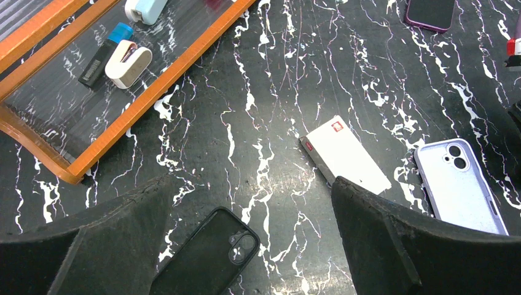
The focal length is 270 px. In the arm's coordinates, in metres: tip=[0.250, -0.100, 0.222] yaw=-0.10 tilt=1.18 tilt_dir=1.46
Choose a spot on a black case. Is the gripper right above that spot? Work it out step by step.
Black case: at (209, 258)
Spot straight below the gripper: (249, 210)
Gap right in the image ~ -0.050 m
Gap up in the image ~ -0.058 m
Image right, in the arm's axes = (cos(yaw), sin(yaw)) = (cos(-0.10), sin(-0.10)) = (0.995, -0.100)
Image up, in the arm's axes = (-sin(yaw), cos(yaw)) = (0.100, 0.995)
Move = gap right * image right + gap up * image up = -0.050 * (0.995, -0.100) + (-0.058) * (0.100, 0.995) = (-0.056, -0.053) m
New position = tip + move = (0.250, -0.100) + (-0.056, -0.053) = (0.194, -0.153) m
Distance to move = sqrt((-0.056)**2 + (-0.053)**2) = 0.077 m
Lined up (within 0.02 m)? 0.077 >= 0.02, so no
